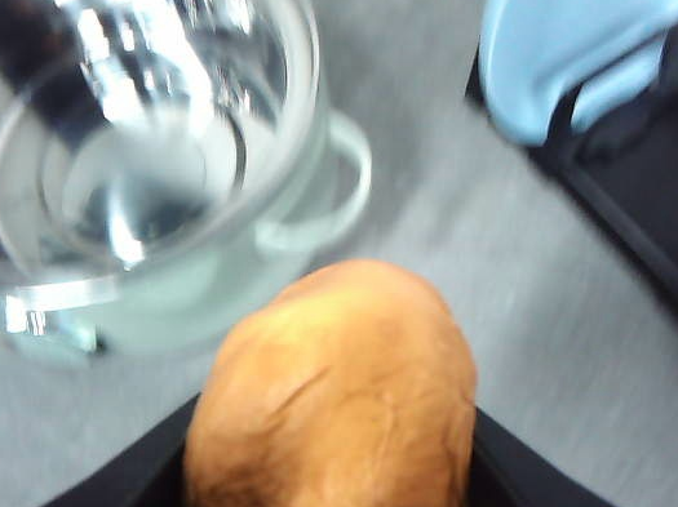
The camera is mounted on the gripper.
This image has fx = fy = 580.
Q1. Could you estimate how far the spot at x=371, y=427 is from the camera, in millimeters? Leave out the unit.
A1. 79

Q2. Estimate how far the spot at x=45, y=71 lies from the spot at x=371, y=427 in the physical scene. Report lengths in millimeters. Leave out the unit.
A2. 382

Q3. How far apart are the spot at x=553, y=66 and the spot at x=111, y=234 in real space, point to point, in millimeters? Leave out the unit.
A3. 298

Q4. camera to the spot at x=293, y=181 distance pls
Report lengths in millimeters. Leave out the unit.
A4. 270

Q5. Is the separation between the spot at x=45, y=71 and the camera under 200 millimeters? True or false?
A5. false

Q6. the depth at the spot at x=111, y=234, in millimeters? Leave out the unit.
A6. 369

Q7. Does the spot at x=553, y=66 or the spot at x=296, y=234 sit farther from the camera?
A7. spot at x=553, y=66

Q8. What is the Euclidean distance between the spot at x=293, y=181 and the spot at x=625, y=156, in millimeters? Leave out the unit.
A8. 253

